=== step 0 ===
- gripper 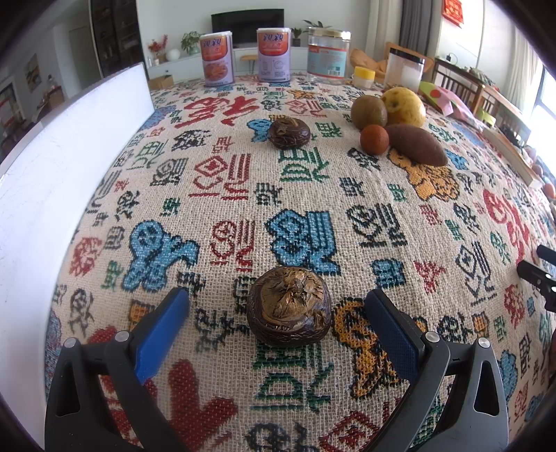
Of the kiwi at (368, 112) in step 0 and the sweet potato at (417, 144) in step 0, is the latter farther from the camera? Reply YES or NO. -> NO.
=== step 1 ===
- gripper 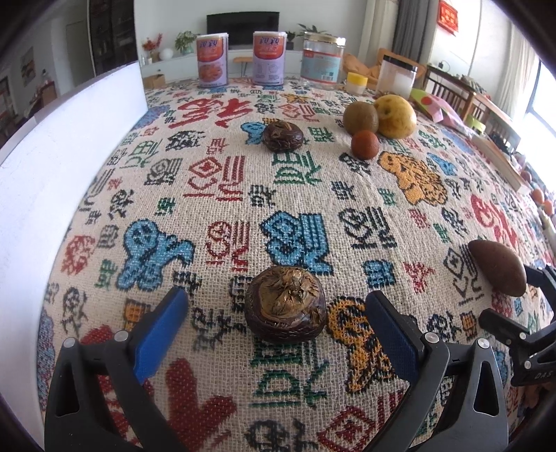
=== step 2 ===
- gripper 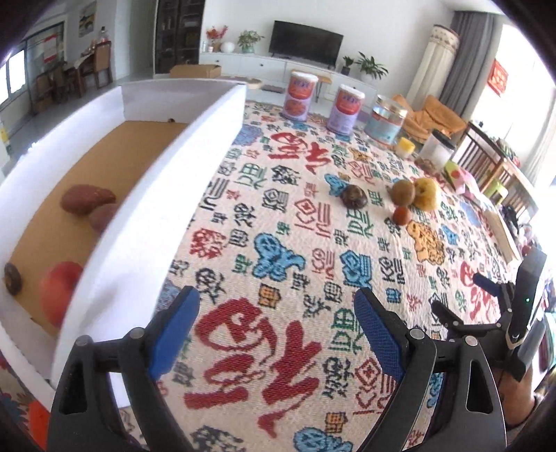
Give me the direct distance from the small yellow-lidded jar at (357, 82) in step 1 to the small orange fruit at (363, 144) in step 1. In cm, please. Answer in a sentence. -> The small yellow-lidded jar at (357, 82) in step 1 and the small orange fruit at (363, 144) in step 1 sit about 29.3 cm from each other.
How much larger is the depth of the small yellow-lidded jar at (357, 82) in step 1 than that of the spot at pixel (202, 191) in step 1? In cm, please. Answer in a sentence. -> How much farther the small yellow-lidded jar at (357, 82) in step 1 is than the spot at pixel (202, 191) in step 1 from the camera: 18.9 cm.
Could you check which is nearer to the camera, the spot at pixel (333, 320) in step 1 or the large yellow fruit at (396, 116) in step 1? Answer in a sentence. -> Depth-wise, of the spot at pixel (333, 320) in step 1 and the large yellow fruit at (396, 116) in step 1, the nearer is the spot at pixel (333, 320) in step 1.
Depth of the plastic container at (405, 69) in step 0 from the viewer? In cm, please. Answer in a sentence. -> The z-distance from the camera to the plastic container at (405, 69) in step 0 is 29.9 cm.
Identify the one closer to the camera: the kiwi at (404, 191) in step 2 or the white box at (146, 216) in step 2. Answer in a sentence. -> Looking at the kiwi at (404, 191) in step 2 and the white box at (146, 216) in step 2, the camera sits closer to the white box.
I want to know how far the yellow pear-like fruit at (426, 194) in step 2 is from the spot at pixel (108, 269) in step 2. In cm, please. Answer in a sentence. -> The vector from the yellow pear-like fruit at (426, 194) in step 2 to the spot at pixel (108, 269) in step 2 has a length of 43.8 cm.
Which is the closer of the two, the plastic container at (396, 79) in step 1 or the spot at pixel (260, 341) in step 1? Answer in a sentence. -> Comparing how far the plastic container at (396, 79) in step 1 and the spot at pixel (260, 341) in step 1 are from the camera, the nearer is the spot at pixel (260, 341) in step 1.
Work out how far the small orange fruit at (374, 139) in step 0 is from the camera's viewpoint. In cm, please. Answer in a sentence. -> The distance between the lens and the small orange fruit at (374, 139) in step 0 is 17.8 cm.
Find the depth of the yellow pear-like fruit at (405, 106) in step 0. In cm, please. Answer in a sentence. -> The yellow pear-like fruit at (405, 106) in step 0 has a depth from the camera of 19.2 cm.
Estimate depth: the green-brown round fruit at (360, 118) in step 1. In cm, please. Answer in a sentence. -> The depth at the green-brown round fruit at (360, 118) in step 1 is 21.4 cm.
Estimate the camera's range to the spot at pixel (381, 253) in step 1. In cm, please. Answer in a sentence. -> Relative to the camera, the spot at pixel (381, 253) in step 1 sits at a depth of 13.6 cm.
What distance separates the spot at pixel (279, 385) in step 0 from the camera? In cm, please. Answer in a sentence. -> The depth of the spot at pixel (279, 385) in step 0 is 8.5 cm.
